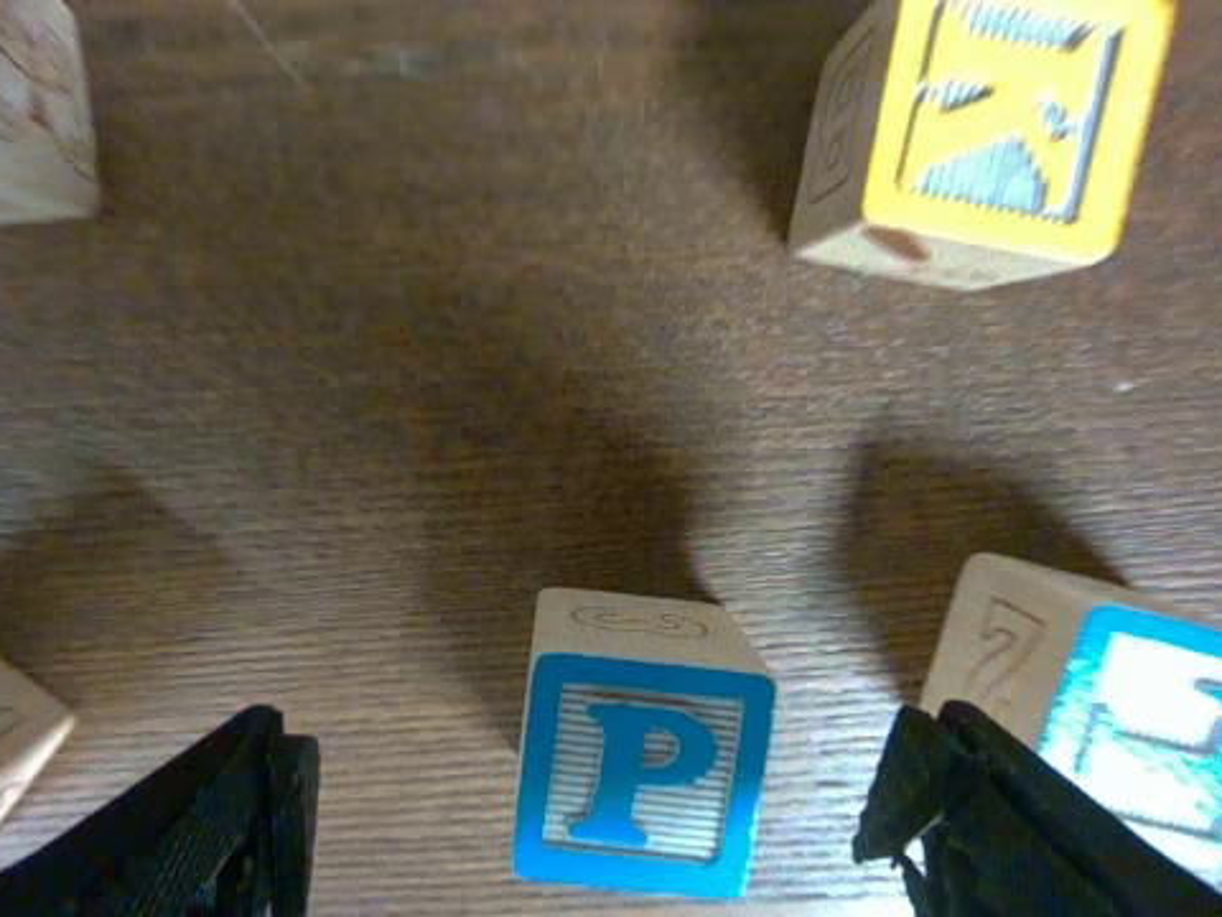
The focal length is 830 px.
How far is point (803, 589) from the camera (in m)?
0.135
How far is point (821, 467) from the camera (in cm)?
13.4
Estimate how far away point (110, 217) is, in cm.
13.0
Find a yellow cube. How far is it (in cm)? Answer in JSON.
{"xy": [983, 92], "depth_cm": 9.7}
